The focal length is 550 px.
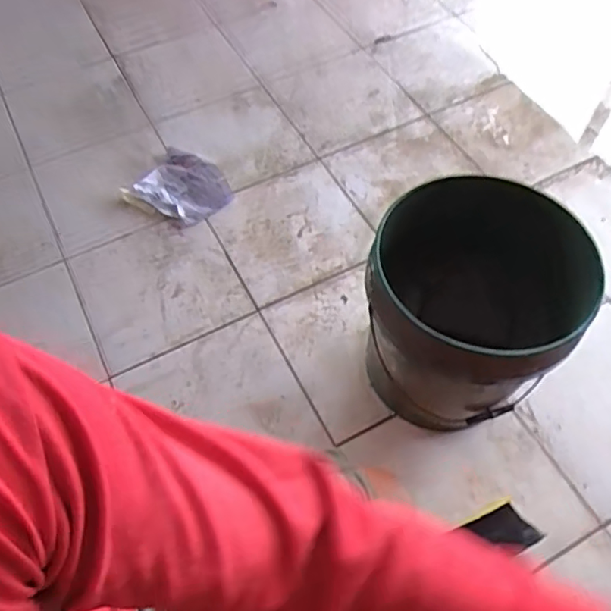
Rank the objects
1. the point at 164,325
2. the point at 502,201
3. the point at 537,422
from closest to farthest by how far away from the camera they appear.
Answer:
the point at 502,201 < the point at 537,422 < the point at 164,325

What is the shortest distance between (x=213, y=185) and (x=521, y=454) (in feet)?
2.734

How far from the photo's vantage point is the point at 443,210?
31.47 inches

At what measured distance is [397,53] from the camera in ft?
5.071

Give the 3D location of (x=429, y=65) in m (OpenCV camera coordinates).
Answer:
(0.331, -0.642, 1.486)

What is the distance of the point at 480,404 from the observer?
842mm

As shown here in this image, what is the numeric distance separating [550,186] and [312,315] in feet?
2.066

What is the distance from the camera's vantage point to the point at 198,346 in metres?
1.023

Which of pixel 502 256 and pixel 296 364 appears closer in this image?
pixel 502 256

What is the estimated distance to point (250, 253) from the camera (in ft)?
3.678

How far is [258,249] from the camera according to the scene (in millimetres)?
1147

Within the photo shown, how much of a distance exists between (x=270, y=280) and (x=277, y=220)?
0.506 feet

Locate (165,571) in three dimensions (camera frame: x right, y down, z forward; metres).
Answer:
(-0.068, 0.129, 0.265)

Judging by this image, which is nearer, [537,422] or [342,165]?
[537,422]

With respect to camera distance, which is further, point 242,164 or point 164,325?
point 242,164

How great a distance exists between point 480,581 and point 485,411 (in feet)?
1.763

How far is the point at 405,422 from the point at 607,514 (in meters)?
0.333

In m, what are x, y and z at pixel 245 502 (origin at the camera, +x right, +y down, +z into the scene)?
(-0.035, 0.116, 0.322)

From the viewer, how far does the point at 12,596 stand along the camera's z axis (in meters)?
0.209

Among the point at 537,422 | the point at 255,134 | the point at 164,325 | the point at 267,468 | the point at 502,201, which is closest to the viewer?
the point at 267,468

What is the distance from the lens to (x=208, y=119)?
1.358 metres

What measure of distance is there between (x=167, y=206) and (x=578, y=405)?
2.946 ft

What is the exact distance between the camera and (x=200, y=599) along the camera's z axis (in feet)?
0.963
